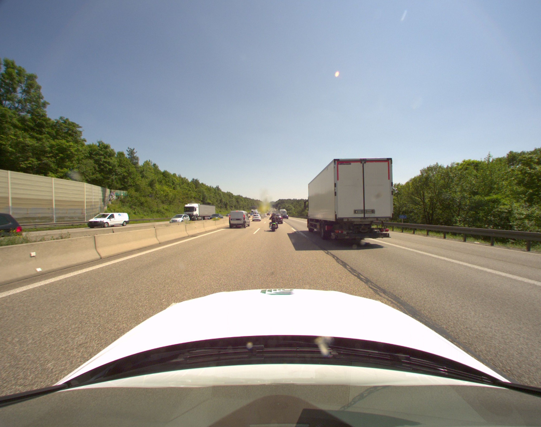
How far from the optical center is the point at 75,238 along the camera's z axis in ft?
24.4

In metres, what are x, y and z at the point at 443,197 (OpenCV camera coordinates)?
(15.29, -1.27, 18.25)

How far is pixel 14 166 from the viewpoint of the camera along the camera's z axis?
2320 centimetres

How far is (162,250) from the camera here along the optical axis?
869cm

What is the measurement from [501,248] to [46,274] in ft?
52.7

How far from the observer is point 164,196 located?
65.8 metres

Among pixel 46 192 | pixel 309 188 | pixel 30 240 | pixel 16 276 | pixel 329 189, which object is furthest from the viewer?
pixel 46 192

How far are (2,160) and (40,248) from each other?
95.1 ft

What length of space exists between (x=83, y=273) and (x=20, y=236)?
229cm

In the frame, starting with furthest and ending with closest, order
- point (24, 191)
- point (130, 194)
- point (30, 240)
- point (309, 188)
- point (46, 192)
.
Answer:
point (130, 194) > point (46, 192) > point (24, 191) > point (309, 188) > point (30, 240)

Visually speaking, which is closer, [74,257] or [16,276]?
[16,276]

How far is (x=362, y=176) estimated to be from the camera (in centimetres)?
858

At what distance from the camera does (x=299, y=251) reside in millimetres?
8115

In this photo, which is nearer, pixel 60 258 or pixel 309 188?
pixel 60 258

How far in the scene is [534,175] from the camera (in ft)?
43.6

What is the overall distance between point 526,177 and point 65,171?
46.8 meters

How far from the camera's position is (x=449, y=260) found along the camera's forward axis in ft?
21.1

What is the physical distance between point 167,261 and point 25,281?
9.77 ft

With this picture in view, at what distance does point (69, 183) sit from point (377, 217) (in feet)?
117

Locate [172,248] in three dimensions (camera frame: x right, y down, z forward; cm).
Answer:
(-461, 164, 917)

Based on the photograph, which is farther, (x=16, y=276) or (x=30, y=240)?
(x=30, y=240)

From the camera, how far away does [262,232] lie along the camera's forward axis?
56.1 ft

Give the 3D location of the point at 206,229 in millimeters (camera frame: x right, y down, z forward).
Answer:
(-5976, 1527, 17739)
